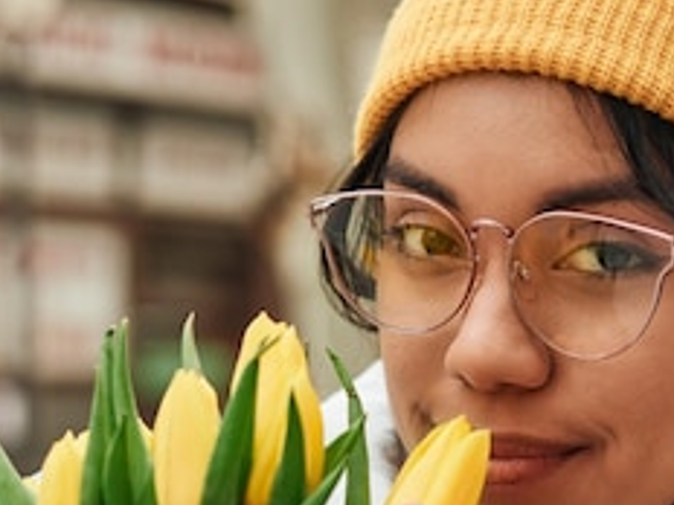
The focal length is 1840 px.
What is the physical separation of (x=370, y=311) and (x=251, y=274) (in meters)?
14.7

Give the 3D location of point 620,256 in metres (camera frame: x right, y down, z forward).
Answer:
(0.22, 0.00, 1.44)

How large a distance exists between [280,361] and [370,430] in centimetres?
54

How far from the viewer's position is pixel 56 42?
574 inches

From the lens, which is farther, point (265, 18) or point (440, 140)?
point (265, 18)

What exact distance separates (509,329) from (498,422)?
0.07 metres

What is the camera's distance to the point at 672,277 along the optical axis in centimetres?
147

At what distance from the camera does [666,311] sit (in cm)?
146

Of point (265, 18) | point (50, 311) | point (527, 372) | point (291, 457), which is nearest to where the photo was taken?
point (291, 457)

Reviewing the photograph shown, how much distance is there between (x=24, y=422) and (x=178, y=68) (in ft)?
11.9

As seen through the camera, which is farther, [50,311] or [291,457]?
[50,311]

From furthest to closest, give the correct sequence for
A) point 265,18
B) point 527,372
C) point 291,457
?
1. point 265,18
2. point 527,372
3. point 291,457

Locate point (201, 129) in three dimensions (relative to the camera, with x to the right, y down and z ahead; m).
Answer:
(-1.14, -1.04, 15.78)

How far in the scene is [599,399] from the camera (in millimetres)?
1415

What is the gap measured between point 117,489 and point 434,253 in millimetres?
418

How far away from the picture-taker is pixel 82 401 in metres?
14.2

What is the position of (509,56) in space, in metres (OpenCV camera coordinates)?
(0.14, -0.15, 1.45)

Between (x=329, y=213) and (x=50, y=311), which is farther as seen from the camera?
(x=50, y=311)

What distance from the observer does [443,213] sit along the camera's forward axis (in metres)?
1.44

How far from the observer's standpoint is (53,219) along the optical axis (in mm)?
14638

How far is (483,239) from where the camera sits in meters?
1.42

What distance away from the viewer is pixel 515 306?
1409 mm

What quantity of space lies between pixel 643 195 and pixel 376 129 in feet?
0.90
